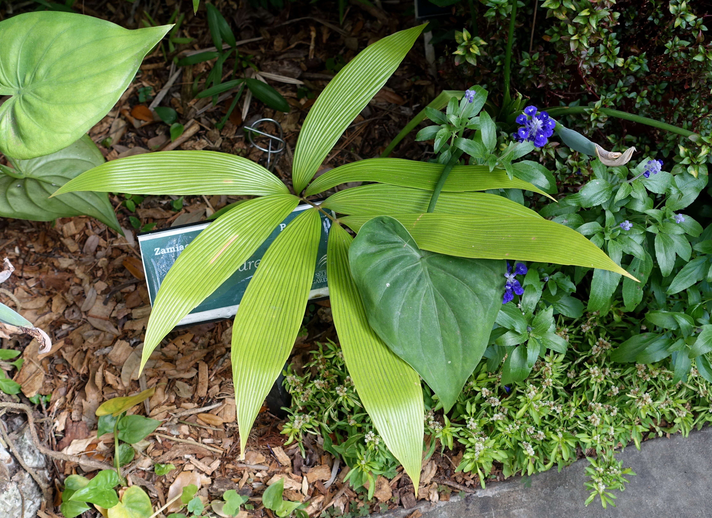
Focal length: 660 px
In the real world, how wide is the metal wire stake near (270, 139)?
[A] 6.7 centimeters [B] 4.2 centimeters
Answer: B
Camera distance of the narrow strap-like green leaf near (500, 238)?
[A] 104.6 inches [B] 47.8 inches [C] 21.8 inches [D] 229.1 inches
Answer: C
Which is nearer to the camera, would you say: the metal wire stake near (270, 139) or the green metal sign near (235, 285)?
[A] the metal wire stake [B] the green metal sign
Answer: B
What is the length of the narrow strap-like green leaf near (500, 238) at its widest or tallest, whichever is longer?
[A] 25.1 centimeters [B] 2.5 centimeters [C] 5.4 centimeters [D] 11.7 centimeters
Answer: A
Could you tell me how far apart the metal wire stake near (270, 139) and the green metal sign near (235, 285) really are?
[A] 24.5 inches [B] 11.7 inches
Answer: B
